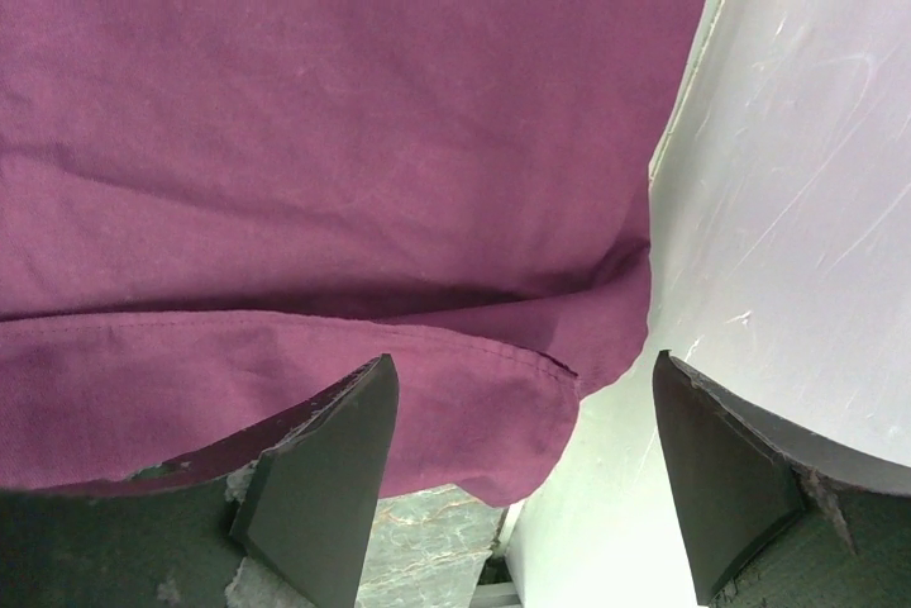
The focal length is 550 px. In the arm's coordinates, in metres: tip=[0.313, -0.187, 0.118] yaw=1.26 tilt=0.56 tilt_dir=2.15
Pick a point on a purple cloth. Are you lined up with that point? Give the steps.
Purple cloth: pixel (318, 184)
Spot straight below the gripper: (437, 244)
Offset right in the image ≈ -0.044 m
Offset up in the image ≈ 0.030 m
Image right, in the arm's axes = (cos(yaw), sin(yaw)) = (cos(1.26), sin(1.26)) = (0.306, 0.952)
Image up, in the arm's axes = (-sin(yaw), cos(yaw)) = (-0.952, 0.306)
Move = offset right × image right + offset up × image up = -0.044 × (0.306, 0.952) + 0.030 × (-0.952, 0.306) = (-0.042, -0.033) m
Target = tip + move = (0.313, -0.187) + (-0.042, -0.033) = (0.271, -0.220) m
Length of the move = √((-0.042)² + (-0.033)²) = 0.053 m
Lined up (within 0.02 m)? 0.053 ≥ 0.02, so no
